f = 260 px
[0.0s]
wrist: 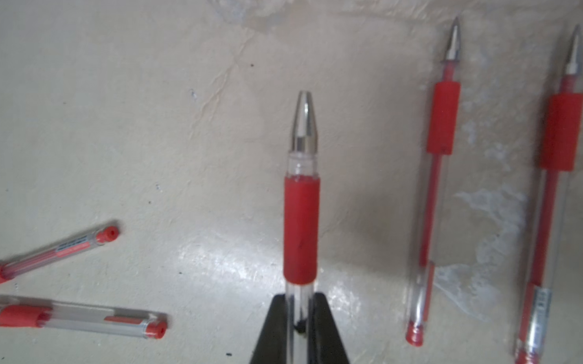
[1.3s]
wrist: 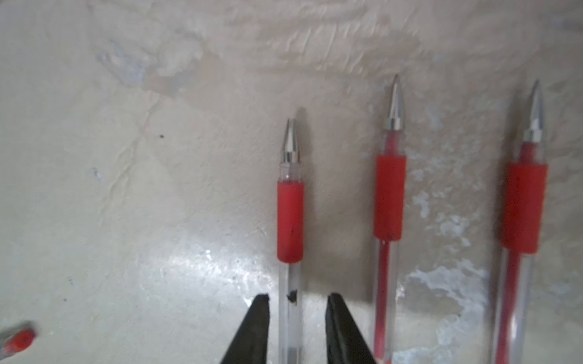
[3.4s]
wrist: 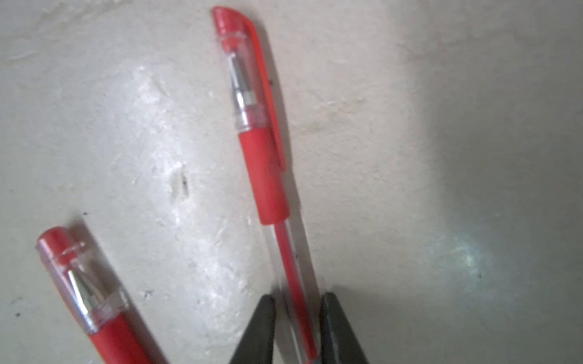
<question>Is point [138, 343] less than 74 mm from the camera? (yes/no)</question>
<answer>No</answer>
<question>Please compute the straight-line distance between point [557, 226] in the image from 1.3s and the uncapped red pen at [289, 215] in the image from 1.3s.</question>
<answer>100 mm</answer>
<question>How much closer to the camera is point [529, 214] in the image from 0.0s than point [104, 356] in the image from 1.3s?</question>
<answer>23 mm</answer>
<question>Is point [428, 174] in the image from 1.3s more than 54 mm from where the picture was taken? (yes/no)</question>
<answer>Yes</answer>
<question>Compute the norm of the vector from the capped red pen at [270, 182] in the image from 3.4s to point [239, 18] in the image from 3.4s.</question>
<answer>52 mm</answer>
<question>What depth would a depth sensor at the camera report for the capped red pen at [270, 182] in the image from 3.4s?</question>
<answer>90 mm</answer>
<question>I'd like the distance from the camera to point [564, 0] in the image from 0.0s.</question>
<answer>103 mm</answer>
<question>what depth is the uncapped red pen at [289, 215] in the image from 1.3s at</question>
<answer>104 mm</answer>
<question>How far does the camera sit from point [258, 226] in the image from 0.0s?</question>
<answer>145 mm</answer>
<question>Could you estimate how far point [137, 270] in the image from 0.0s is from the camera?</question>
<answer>165 mm</answer>
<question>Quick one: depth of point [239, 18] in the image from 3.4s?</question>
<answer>85 mm</answer>
